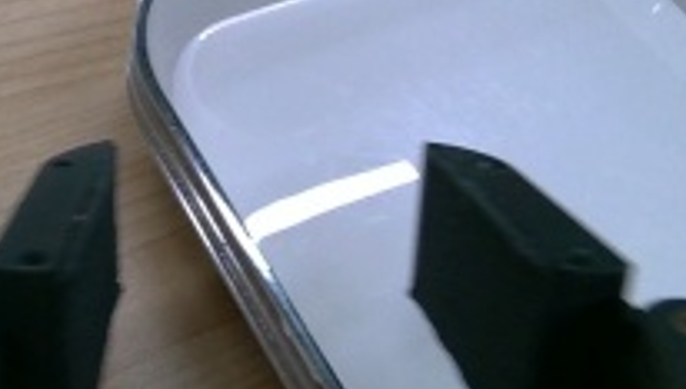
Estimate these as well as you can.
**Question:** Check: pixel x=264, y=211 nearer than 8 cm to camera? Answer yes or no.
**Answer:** No.

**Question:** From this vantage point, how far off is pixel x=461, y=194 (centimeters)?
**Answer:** Roughly 9.3 cm from the viewpoint.

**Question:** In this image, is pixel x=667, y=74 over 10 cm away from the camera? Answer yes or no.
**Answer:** Yes.

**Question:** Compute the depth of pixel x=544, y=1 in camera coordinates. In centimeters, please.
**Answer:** The camera is 20.7 cm from pixel x=544, y=1.

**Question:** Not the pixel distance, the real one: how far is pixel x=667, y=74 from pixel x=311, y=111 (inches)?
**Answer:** Roughly 4.1 in.

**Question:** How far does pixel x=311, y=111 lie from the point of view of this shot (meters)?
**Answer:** About 0.163 m.

